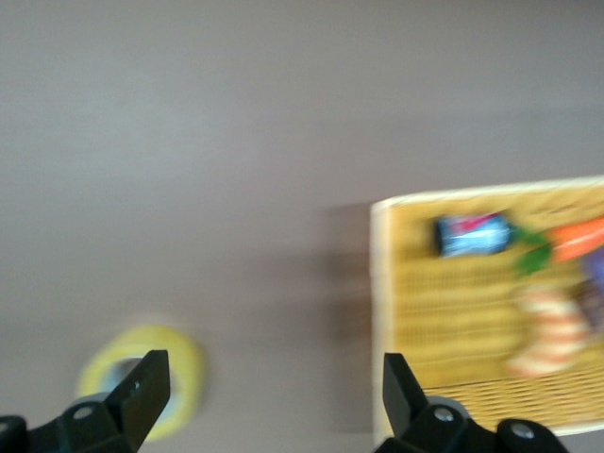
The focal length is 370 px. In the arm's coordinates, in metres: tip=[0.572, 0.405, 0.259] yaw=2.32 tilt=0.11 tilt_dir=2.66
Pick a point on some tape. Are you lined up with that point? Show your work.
Tape: pixel (191, 372)
Spot straight below the gripper: (269, 261)
Error right in the image ≈ -0.093 m
Error up in the image ≈ -0.125 m
Image right, in the arm's axes = (cos(yaw), sin(yaw)) = (cos(2.32), sin(2.32)) = (-0.681, 0.732)
Image up, in the arm's axes = (-sin(yaw), cos(yaw)) = (-0.732, -0.681)
Move = error right · image right + error up · image up = -0.093 · (-0.681, 0.732) + (-0.125) · (-0.732, -0.681) = (0.155, 0.017) m
Target = tip + move = (0.572, 0.405) + (0.155, 0.017) = (0.727, 0.422) m
Length of the move = √(0.155² + 0.017²) = 0.156 m
Lined up (within 0.02 m)? 0.156 ≥ 0.02, so no
